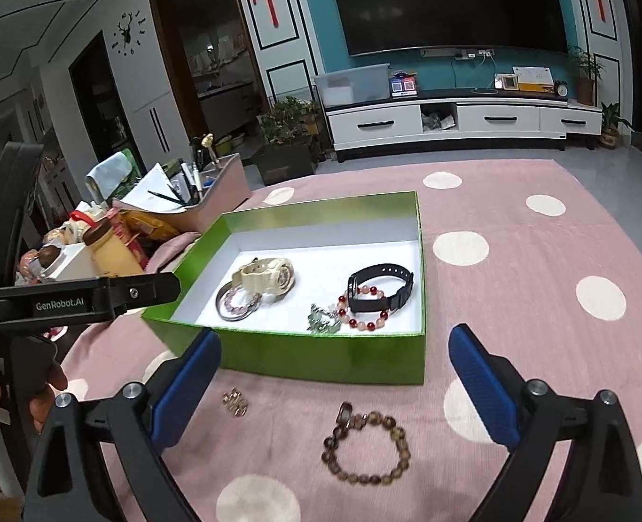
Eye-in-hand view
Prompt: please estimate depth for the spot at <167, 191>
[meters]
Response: 0.538 meters

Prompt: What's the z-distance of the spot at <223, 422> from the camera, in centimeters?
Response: 22.9 centimeters

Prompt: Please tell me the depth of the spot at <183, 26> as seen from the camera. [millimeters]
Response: 2615 millimeters

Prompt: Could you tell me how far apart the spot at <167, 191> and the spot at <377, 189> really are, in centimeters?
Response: 42.8 centimeters

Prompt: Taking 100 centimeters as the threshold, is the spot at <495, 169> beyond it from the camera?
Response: no

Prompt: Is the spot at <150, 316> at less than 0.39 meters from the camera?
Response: yes

